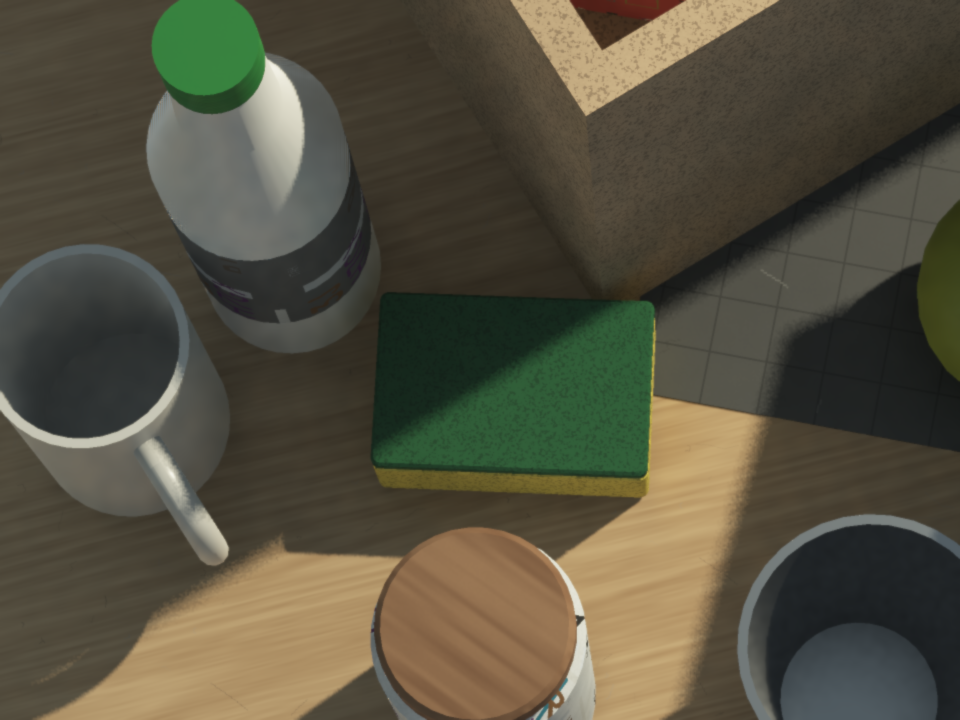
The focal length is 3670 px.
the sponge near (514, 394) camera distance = 1.19 meters.
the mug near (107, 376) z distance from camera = 1.23 meters.
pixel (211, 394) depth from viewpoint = 1.19 meters.
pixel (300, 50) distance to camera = 1.26 meters.
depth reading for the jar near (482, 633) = 1.07 meters.
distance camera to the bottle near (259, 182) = 1.08 meters.
